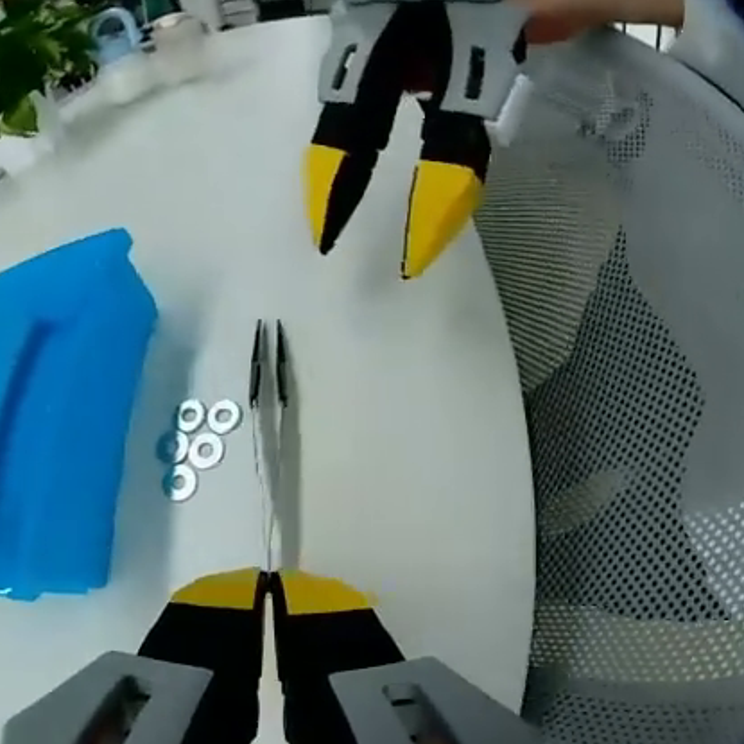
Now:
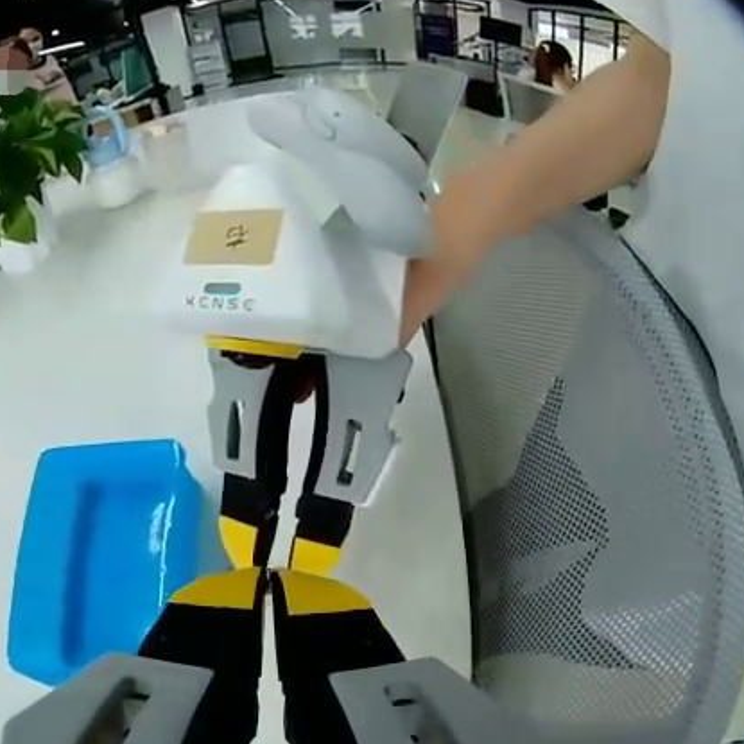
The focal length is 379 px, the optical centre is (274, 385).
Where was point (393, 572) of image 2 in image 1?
[414, 445]
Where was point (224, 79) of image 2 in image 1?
[253, 20]
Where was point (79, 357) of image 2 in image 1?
[62, 222]
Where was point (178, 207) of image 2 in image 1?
[189, 95]
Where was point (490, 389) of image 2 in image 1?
[537, 237]
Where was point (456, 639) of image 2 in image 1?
[504, 561]
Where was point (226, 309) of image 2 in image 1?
moved
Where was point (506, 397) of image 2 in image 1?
[557, 244]
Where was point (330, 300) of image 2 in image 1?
moved
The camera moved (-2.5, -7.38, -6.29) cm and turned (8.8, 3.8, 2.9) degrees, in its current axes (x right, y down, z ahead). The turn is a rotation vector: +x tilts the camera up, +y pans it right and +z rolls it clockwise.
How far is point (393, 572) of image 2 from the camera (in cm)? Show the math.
In image 1: (414, 445)
Lens distortion: too large to triangulate
Estimated depth: about 21.1 cm
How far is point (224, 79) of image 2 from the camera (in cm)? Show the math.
In image 1: (253, 20)
Lens distortion: too large to triangulate
Estimated depth: about 431.7 cm
